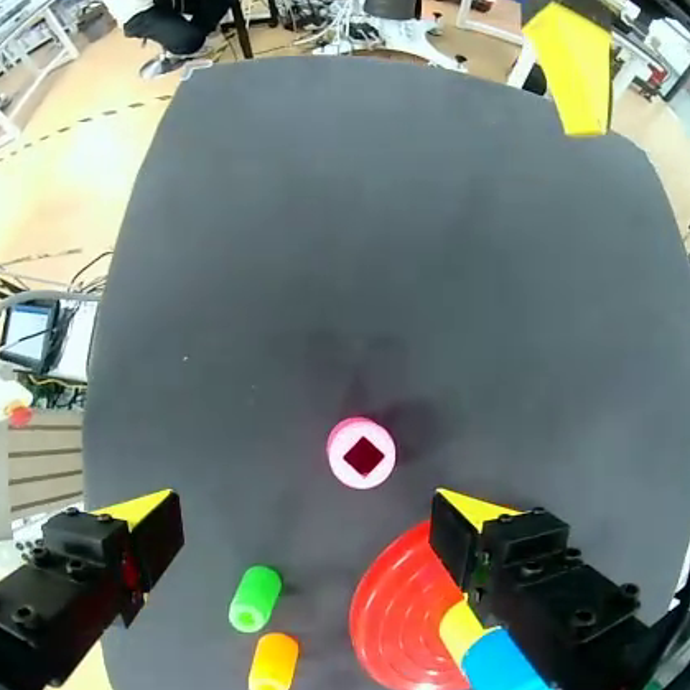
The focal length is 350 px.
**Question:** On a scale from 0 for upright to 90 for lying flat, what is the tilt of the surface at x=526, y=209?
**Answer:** Approx. 90°

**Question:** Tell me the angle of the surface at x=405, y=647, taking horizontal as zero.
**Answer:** Approx. 1°

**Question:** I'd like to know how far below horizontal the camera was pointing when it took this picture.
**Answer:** Approx. 78°

